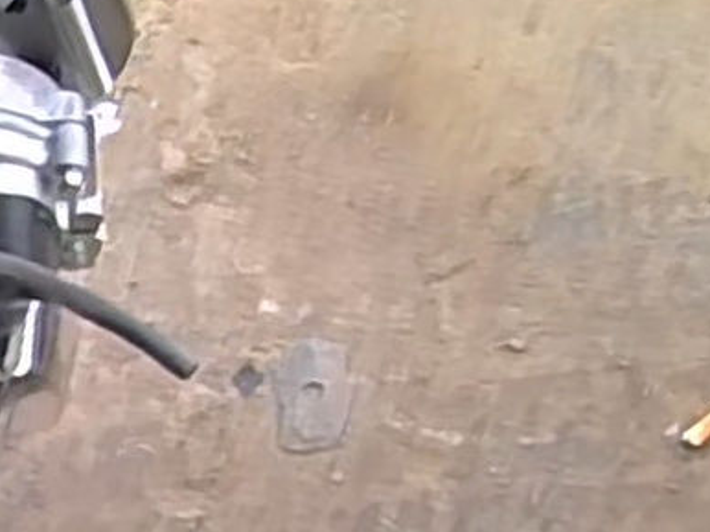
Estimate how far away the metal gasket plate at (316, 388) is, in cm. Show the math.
Endpoints: (312, 338), (312, 453)
True size ≈ 5.5 cm
Apparent size = 453 - 338 = 115 px
Focal length ≈ 1310 px
Distance = focal length × true size / apparent size = 1310 × 5.5 / 115 = 62.7 cm
